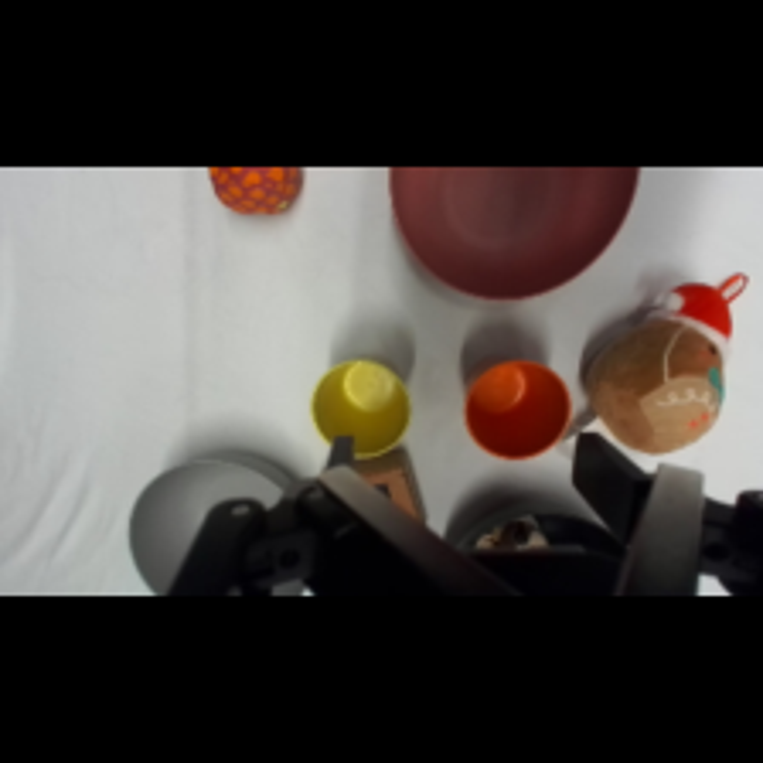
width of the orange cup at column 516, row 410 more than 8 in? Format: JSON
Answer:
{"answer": false}
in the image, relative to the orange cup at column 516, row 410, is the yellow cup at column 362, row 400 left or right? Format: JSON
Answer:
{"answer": "left"}
